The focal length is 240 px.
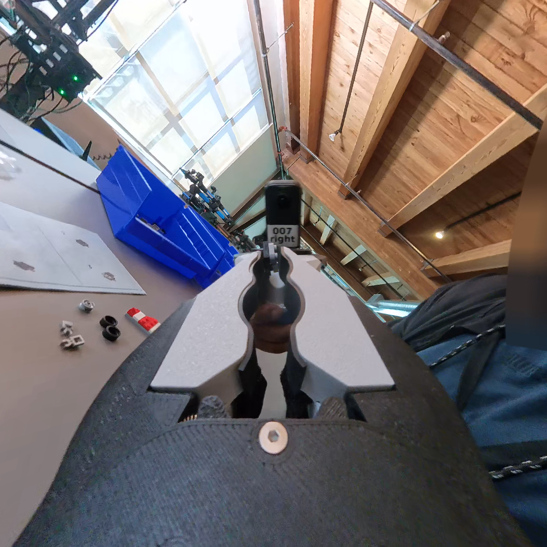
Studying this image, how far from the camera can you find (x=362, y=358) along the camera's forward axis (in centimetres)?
7.1

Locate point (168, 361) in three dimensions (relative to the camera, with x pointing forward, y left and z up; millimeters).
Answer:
(70, 31, -27)

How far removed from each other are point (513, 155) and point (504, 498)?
3.456 meters

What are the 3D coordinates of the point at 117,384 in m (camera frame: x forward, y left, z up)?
(0.064, 0.043, -0.030)

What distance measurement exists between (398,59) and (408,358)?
322.0cm

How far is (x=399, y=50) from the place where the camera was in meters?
2.238

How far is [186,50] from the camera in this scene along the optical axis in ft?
8.799

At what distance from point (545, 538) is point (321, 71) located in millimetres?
4508

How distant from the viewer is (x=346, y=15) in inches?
106.25

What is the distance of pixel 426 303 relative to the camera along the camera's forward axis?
37.4cm

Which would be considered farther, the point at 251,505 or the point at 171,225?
the point at 171,225

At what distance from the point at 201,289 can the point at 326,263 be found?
1.287 ft

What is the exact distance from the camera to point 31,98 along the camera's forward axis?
3.876ft

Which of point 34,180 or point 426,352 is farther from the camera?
point 34,180

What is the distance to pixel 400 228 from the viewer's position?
16.034 feet

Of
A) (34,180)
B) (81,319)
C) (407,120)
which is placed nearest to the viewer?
(81,319)

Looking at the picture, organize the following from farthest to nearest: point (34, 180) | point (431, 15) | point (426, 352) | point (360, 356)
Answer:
point (431, 15) > point (34, 180) > point (426, 352) > point (360, 356)

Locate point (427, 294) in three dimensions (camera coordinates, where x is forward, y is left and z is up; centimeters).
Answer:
(493.1, -319.0, -45.7)

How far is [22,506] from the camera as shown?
0.349ft

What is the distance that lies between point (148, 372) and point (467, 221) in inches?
178.60

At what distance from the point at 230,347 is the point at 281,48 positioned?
14.845 ft

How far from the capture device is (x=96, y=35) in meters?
2.067

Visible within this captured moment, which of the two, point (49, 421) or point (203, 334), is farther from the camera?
point (49, 421)
